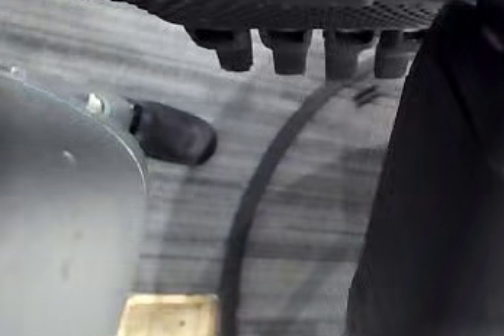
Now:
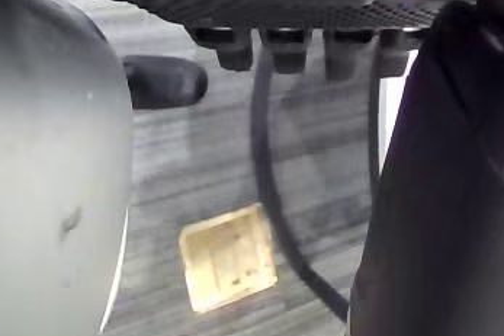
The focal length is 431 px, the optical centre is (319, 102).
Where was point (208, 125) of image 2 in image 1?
[198, 195]
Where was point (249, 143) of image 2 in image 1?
[230, 227]
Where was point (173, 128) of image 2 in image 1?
[164, 188]
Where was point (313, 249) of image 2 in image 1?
out of view
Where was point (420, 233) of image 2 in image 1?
on the gripper
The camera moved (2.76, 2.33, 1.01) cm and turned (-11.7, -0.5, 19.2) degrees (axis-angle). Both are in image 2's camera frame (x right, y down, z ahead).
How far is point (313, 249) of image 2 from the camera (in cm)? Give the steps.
Same point in image 1: out of view, so can't triangulate
Estimated depth: about 68.2 cm
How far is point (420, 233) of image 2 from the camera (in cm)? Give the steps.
Same point in image 1: it moves with the camera, so can't triangulate
Estimated depth: about 6.2 cm
